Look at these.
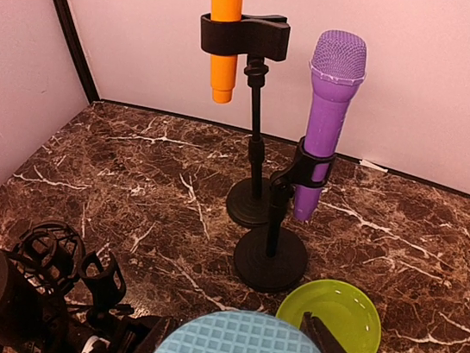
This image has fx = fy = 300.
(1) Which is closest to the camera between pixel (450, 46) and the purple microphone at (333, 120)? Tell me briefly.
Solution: The purple microphone at (333, 120) is nearer.
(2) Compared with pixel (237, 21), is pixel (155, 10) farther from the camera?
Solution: yes
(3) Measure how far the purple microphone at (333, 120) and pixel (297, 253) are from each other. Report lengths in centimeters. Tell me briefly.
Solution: Just about 24.6 cm.
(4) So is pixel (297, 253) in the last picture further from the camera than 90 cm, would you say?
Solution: no
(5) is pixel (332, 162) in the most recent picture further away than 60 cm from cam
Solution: no
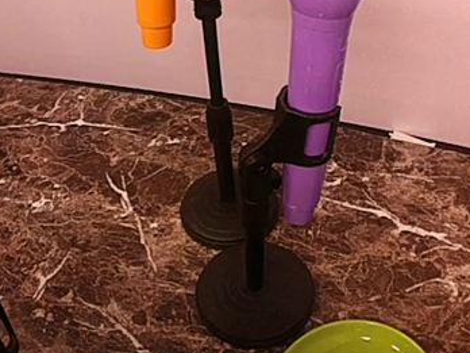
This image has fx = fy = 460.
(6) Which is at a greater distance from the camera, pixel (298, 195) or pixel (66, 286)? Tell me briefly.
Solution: Pixel (66, 286) is farther.
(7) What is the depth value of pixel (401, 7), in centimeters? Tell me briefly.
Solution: Close to 49.3 cm.
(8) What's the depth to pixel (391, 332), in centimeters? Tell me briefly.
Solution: Somewhere near 38.3 cm.
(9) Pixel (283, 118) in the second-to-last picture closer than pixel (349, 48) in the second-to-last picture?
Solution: no
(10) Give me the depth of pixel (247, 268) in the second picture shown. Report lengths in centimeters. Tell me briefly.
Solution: 40.2 cm, roughly.
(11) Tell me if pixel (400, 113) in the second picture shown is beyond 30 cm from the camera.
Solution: yes
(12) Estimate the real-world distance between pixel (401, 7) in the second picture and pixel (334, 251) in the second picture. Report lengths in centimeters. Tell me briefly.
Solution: Around 29.0 cm, point to point.
